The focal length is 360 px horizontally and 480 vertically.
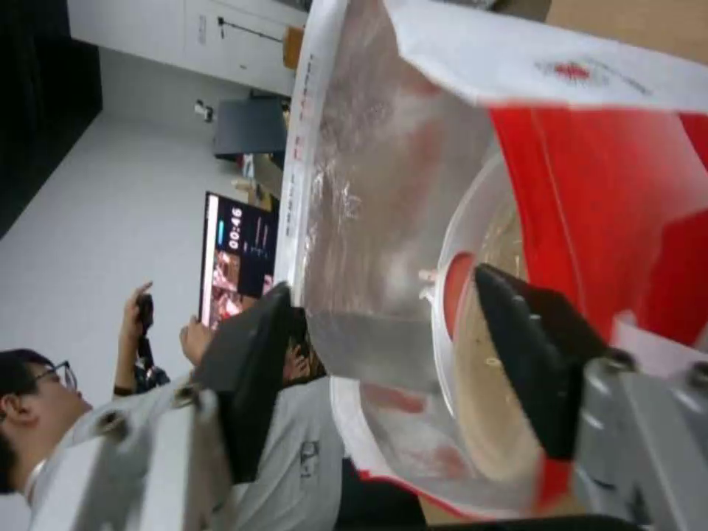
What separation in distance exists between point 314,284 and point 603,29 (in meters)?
0.387

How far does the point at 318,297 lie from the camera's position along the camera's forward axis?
36.5 centimetres

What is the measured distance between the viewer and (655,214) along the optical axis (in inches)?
6.05

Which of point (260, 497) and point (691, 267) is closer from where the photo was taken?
point (691, 267)

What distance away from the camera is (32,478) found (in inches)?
28.74

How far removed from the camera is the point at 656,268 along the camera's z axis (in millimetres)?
151

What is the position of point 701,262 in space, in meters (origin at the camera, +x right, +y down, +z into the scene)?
(0.156, -0.001, 0.158)

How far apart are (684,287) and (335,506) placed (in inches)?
31.93

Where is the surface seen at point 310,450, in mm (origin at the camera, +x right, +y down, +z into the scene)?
(-99, 323, 837)

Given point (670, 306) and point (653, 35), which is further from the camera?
point (653, 35)

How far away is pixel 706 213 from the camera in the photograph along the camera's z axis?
15.9 centimetres

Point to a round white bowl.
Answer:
(473, 221)

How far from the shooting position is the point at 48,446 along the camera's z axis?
29.74 inches

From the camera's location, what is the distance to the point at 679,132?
17.6 cm

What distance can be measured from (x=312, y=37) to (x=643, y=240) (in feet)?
0.874

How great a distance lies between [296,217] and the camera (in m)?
0.362

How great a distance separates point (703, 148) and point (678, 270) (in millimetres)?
60
